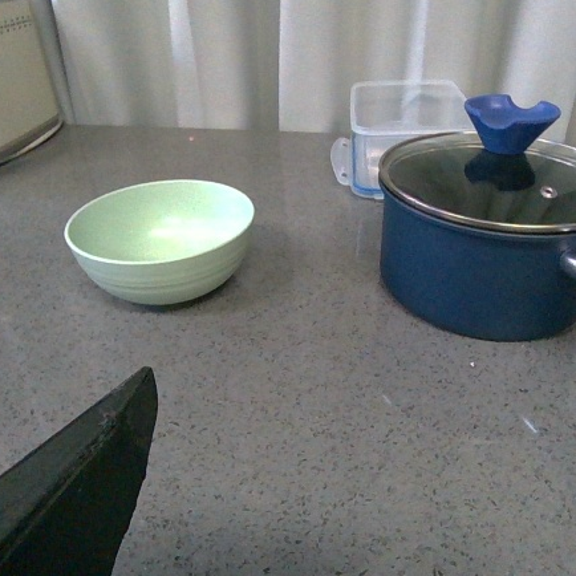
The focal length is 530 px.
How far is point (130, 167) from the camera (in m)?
0.63
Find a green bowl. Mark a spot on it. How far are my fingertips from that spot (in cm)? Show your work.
Where the fingertips would meet: pixel (363, 382), depth ≈ 10.0 cm
Green bowl: pixel (154, 243), depth ≈ 43.8 cm
Ahead = object depth − fingertip depth = 43.8 − 10.0 = 33.8 cm
Right of the fingertips ≈ -14.7 cm
Down from the fingertips ≈ -3.9 cm
Distance = √(ahead² + right² + down²) = √(33.8² + (-14.7)² + (-3.9)²) = 37.1 cm
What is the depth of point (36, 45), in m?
0.69
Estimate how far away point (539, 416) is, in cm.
29.4
